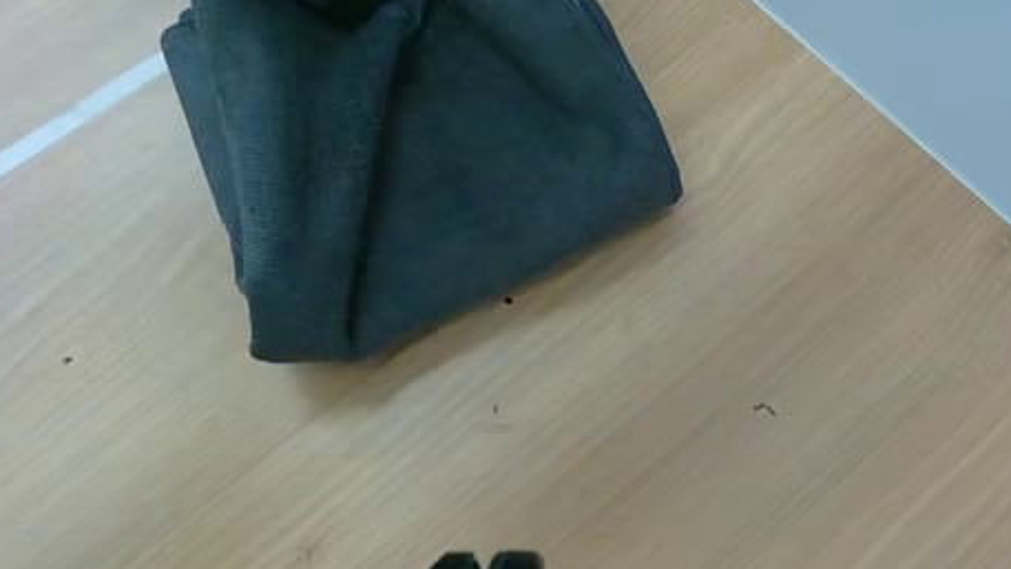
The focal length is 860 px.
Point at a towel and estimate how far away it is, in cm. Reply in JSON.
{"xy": [428, 149], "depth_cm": 37.6}
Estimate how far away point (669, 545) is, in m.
0.34
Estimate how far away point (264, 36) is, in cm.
33.4
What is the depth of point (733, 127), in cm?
40.7
